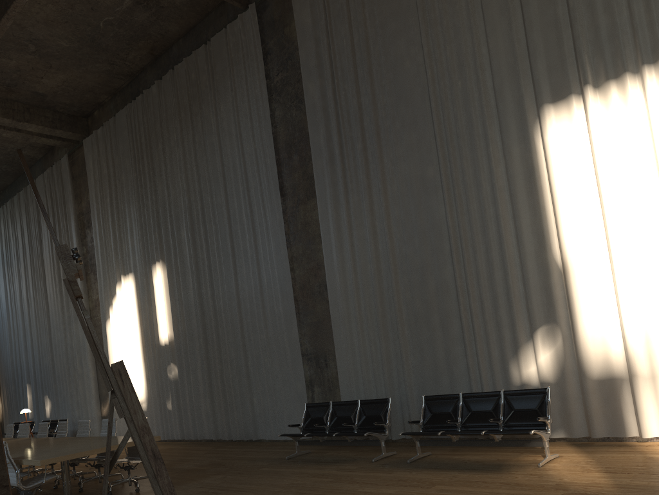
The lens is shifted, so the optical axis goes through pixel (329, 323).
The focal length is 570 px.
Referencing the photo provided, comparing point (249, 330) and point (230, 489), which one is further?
point (249, 330)

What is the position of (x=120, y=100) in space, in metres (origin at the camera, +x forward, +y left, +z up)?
(15.14, 5.61, 5.98)

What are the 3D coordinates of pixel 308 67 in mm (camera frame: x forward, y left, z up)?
(10276, 380, 4658)

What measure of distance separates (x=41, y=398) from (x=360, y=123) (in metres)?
15.0

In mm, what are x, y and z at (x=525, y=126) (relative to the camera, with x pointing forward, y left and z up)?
(7612, -2637, 2662)

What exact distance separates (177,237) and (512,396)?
8.93 metres

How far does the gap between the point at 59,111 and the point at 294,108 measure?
870cm

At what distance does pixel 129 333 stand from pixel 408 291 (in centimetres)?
884

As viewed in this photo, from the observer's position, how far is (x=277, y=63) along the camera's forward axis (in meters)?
11.0

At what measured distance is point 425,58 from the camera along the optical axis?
28.1 feet

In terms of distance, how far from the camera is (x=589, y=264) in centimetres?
716

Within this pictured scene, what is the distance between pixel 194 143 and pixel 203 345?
179 inches

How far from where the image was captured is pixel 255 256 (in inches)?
449

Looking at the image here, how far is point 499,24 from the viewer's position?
784 cm

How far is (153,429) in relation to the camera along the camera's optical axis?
14358 mm

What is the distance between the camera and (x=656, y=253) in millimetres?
6636

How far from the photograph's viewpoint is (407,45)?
883 centimetres

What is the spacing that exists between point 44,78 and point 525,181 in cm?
1241

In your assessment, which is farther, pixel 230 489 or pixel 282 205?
pixel 282 205

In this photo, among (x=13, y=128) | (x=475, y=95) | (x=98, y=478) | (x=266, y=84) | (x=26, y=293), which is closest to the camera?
(x=475, y=95)

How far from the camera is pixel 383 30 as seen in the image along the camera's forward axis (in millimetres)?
9130

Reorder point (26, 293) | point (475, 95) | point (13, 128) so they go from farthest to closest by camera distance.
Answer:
point (26, 293) → point (13, 128) → point (475, 95)

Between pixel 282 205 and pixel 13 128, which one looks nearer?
pixel 282 205
